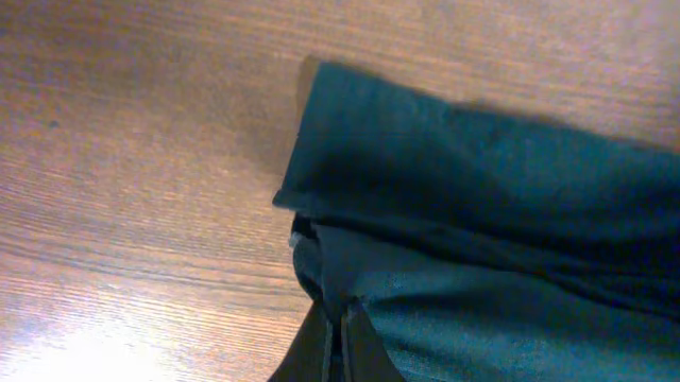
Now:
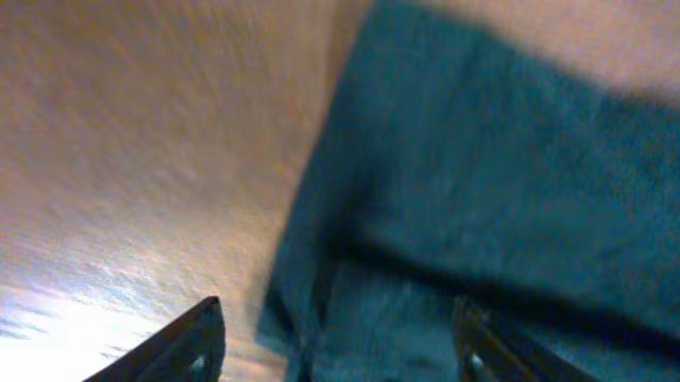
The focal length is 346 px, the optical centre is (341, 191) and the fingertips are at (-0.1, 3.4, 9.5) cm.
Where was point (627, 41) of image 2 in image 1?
[461, 81]
